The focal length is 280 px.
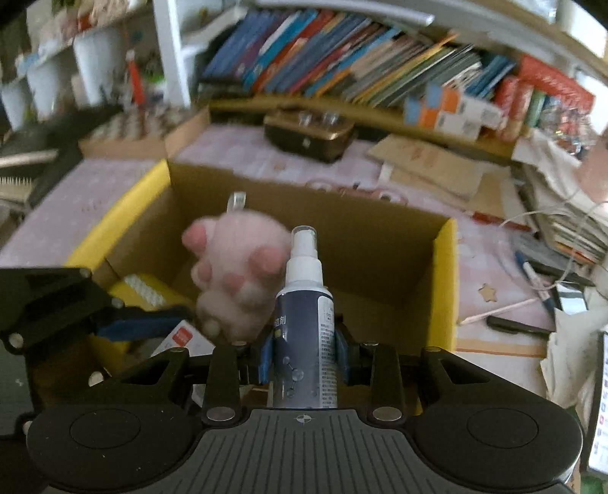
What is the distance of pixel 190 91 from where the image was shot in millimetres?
480

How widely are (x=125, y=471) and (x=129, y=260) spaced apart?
20.7 centimetres

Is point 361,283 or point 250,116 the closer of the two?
point 361,283

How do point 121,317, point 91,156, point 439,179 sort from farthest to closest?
point 91,156, point 439,179, point 121,317

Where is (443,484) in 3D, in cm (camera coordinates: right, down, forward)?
(2.4, 3.8, 3.3)

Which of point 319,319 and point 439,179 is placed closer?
point 319,319

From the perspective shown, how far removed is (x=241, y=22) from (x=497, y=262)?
0.606 meters

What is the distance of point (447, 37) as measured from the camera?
33.0cm

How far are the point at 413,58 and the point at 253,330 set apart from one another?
1.680 ft

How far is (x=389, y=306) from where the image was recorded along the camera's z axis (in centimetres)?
25.5

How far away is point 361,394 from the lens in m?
0.202

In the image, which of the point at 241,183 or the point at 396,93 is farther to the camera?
the point at 396,93

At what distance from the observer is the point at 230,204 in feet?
0.704

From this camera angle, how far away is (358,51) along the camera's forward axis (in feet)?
1.340

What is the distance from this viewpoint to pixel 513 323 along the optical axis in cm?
23.7

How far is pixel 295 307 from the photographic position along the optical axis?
0.435 feet

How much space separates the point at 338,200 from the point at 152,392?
16.3 cm

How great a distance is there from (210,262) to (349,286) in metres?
0.126

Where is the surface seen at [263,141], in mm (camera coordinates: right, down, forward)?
(-72, -208, 454)

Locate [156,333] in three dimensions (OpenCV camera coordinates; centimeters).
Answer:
(-8.1, 3.9, 13.6)

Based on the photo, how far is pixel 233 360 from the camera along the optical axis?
0.270 feet

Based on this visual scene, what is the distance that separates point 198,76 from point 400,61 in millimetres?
415

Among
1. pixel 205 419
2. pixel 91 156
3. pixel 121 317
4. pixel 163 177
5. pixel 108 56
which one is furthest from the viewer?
pixel 108 56
